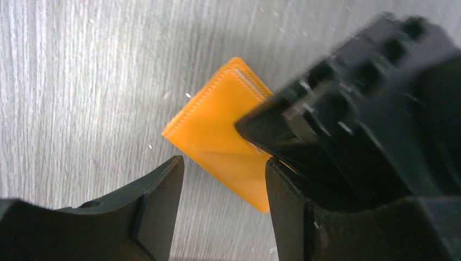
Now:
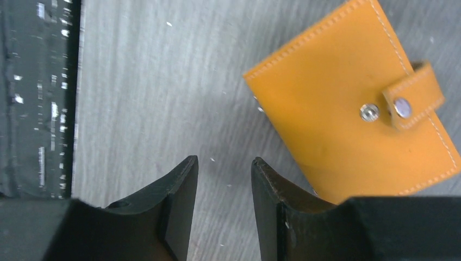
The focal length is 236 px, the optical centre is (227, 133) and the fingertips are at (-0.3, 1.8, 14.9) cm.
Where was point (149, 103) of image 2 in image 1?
[78, 99]
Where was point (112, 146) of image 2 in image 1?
[39, 149]
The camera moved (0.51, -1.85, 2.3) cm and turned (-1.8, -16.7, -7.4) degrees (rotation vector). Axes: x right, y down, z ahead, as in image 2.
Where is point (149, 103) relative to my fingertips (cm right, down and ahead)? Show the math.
Same point in image 1: (78, 99)
Lens distortion: small
Corrected for the turn = (78, 99) rotated by (1.8, 16.7, 7.4) degrees = (166, 83)
Parallax in y = 83 - 103 = -20 px
Pixels from centre = 83 - 133 = -50 px
Depth = (focal length * move down - pixels from centre * move ahead) / parallax = (236 * (-1.85) - (-50) * 2.3) / (-20) = (-436.6 - (-115)) / (-20) = -321.6 / (-20) = 16.1 cm
Right of the camera = (x - centre x) * depth / focal length = (149 - 227) * 16.1 / 236 = -5.3 cm
Down from the camera = (y - centre y) * depth / focal length = (103 - 133) * 16.1 / 236 = -2.0 cm
Offset = (right, down, depth) - fingertips = (-5.3, -2.0, 16.1) - (-0.3, 1.8, 14.9) = (-5.0, -3.8, 1.2) cm
Between the fingers? no
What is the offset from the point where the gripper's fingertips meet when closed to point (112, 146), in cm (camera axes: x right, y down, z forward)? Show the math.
Same point in image 1: (39, 149)
Lens distortion: small
Corrected for the turn = (39, 149) rotated by (1.8, 16.7, 7.4) degrees = (132, 123)
Parallax in y = 123 - 146 = -23 px
Pixels from centre = 123 - 133 = -10 px
Depth = (focal length * move down - pixels from centre * move ahead) / parallax = (236 * (-1.85) - (-10) * 2.3) / (-23) = (-436.6 - (-23)) / (-23) = -413.6 / (-23) = 18.0 cm
Right of the camera = (x - centre x) * depth / focal length = (112 - 227) * 18.0 / 236 = -8.8 cm
Down from the camera = (y - centre y) * depth / focal length = (146 - 133) * 18.0 / 236 = 1.0 cm
Offset = (right, down, depth) - fingertips = (-8.8, 1.0, 18.0) - (-0.3, 1.8, 14.9) = (-8.5, -0.8, 3.1) cm
Between the fingers? no
